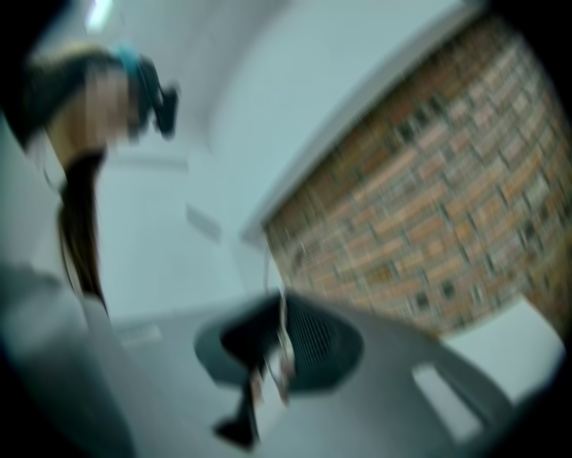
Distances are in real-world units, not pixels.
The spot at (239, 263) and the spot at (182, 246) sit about 30.4 centimeters from each other.
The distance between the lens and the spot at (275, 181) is 42.2 centimeters.
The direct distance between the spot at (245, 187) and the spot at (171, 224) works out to 46.2 centimeters.
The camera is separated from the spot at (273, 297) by 9.5 centimeters.
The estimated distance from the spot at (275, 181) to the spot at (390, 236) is 37.8 centimeters.
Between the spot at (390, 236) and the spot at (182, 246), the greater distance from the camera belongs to the spot at (182, 246).
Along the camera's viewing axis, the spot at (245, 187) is 54.7 centimeters out.
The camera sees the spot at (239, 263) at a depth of 61.2 centimeters.
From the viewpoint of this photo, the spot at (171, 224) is 58.1 centimeters away.
